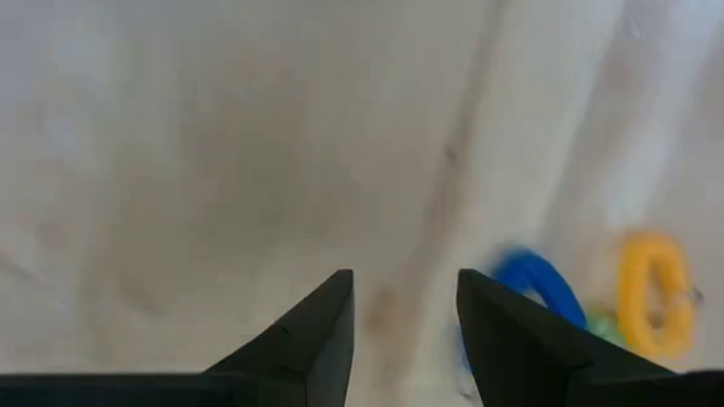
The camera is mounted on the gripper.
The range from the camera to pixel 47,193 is 11.0 centimetres.
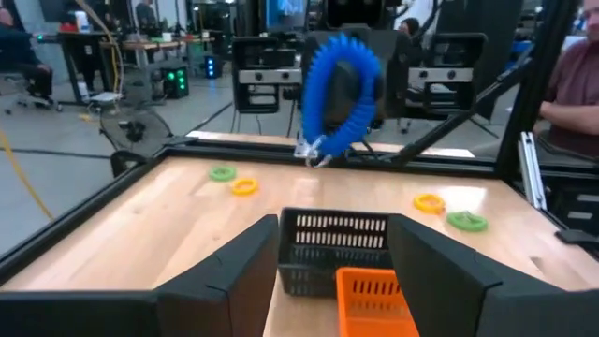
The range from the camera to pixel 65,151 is 275.3 centimetres.
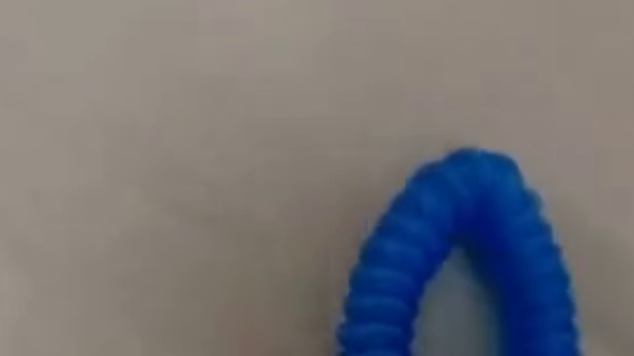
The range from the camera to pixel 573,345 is 10.5 centimetres.
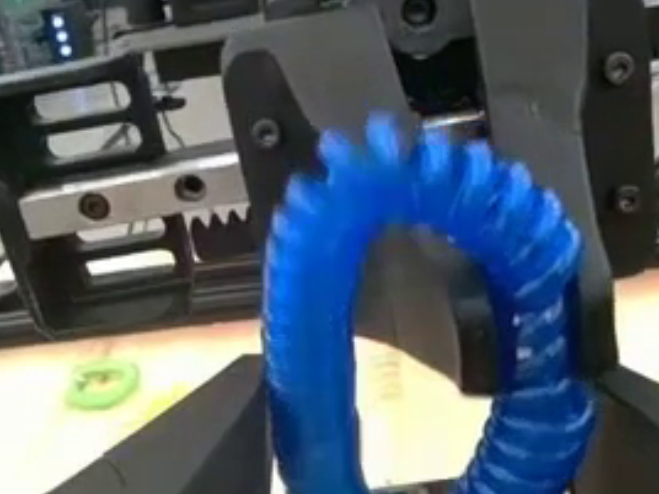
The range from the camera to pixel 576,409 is 9.4 centimetres.
